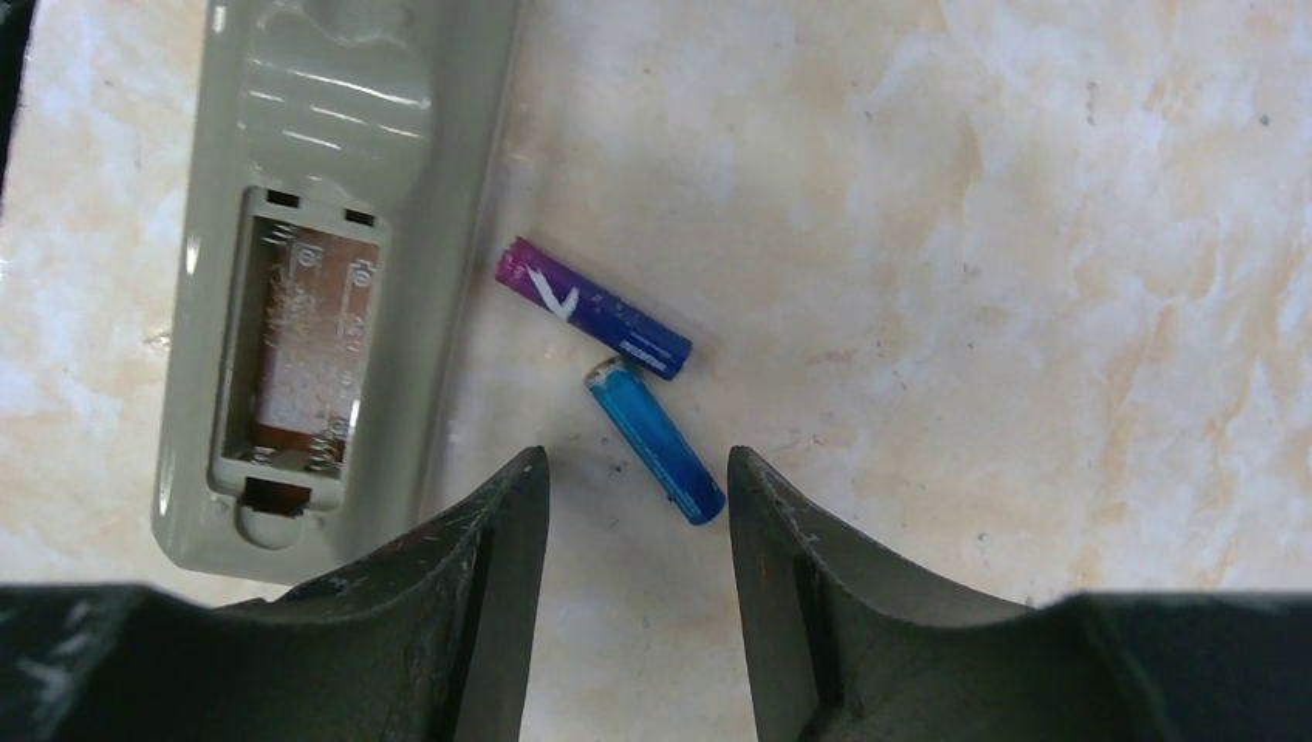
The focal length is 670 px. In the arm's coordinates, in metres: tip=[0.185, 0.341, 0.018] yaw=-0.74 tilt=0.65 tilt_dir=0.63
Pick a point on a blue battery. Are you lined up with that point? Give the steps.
Blue battery: at (616, 387)
Going straight down, the gripper lands at: (638, 467)
Offset right in the picture ≈ -0.005 m
Offset up in the picture ≈ 0.019 m
Picture right, in the arm's axes = (cos(yaw), sin(yaw)) = (cos(-0.74), sin(-0.74)) = (0.738, -0.674)
Picture up, in the arm's axes = (-sin(yaw), cos(yaw)) = (0.674, 0.738)
Move = offset right × picture right + offset up × picture up = -0.005 × (0.738, -0.674) + 0.019 × (0.674, 0.738) = (0.009, 0.017) m
New position = tip + move = (0.185, 0.341) + (0.009, 0.017) = (0.194, 0.358) m
Distance to move = √(0.009² + 0.017²) = 0.019 m
Lined up (within 0.02 m)? 0.019 < 0.02, so yes
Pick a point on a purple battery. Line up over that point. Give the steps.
Purple battery: at (534, 274)
Going straight down, the gripper lands at: (638, 467)
Offset right in the picture ≈ -0.021 m
Offset up in the picture ≈ 0.043 m
Picture right, in the arm's axes = (cos(yaw), sin(yaw)) = (cos(-0.74), sin(-0.74)) = (0.738, -0.674)
Picture up, in the arm's axes = (-sin(yaw), cos(yaw)) = (0.674, 0.738)
Move = offset right × picture right + offset up × picture up = -0.021 × (0.738, -0.674) + 0.043 × (0.674, 0.738) = (0.013, 0.046) m
New position = tip + move = (0.185, 0.341) + (0.013, 0.046) = (0.198, 0.387) m
Distance to move = √(0.013² + 0.046²) = 0.048 m
Already lined up (within 0.02 m)? 0.048 ≥ 0.02, so no
